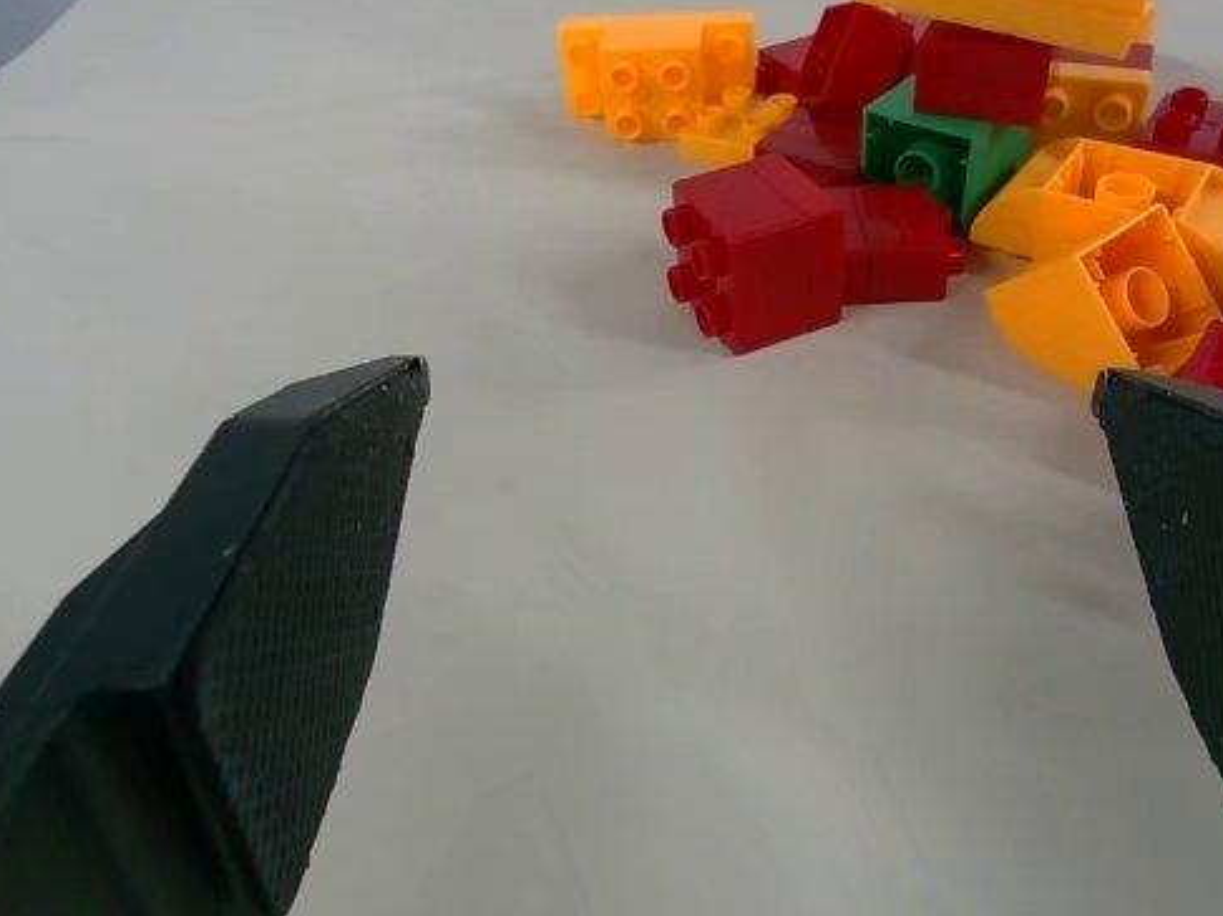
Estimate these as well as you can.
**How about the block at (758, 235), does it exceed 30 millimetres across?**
yes

